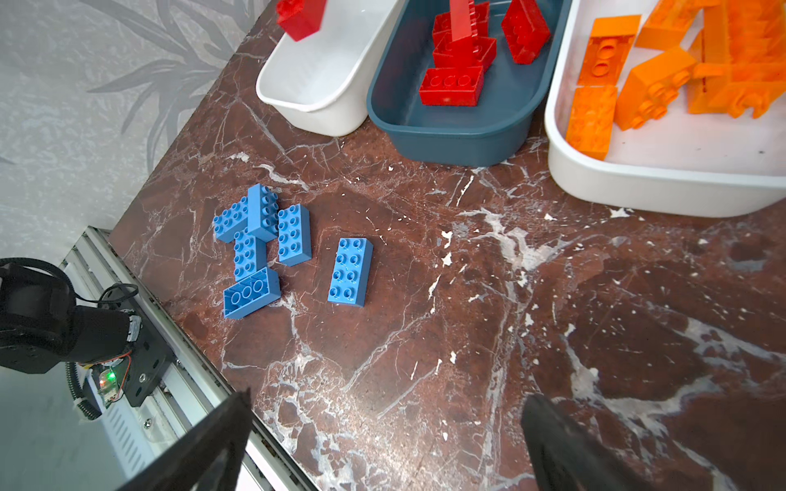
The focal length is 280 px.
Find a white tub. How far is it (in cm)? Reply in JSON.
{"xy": [700, 159], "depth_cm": 21.5}
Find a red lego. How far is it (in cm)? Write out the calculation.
Pixel: (525, 28)
Edge pixels: (505, 37), (546, 22)
Size in pixels = sqrt((546 - 505)^2 + (37 - 22)^2) = 44 px
Actual size ≈ 4.4 cm
Distance = focal length * actual size / size in pixels = 280 * 4.4 / 44 = 28.0 cm
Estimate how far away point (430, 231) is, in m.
0.28
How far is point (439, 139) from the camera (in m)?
0.25
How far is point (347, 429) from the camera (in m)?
0.25
